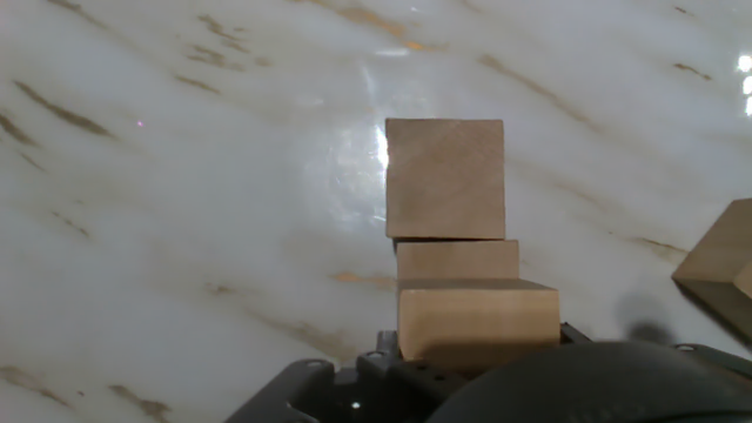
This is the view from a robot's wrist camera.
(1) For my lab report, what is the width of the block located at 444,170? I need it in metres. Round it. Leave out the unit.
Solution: 0.06
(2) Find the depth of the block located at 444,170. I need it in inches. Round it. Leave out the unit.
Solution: 10
